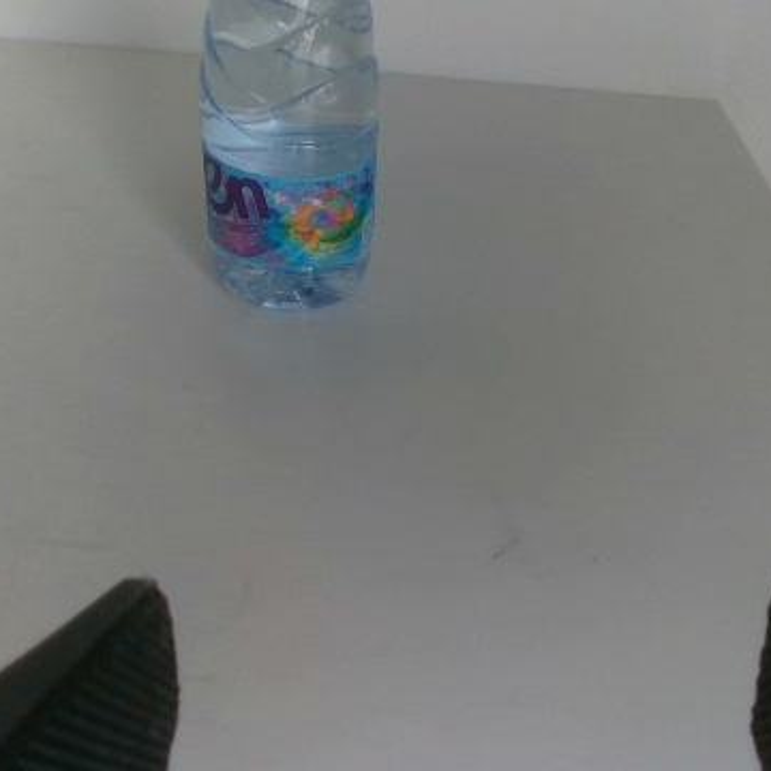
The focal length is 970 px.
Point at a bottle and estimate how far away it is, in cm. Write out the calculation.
Pixel: (290, 67)
Edge pixels: (204, 154), (373, 154)
Span in the image = 373 − 204 = 169 px
Actual span ≈ 6.1 cm
Depth = focal length × actual span / span in the image = 970 × 6.1 / 169 = 35.0 cm
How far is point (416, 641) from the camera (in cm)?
26.1
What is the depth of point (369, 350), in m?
0.369
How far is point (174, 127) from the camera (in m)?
0.507
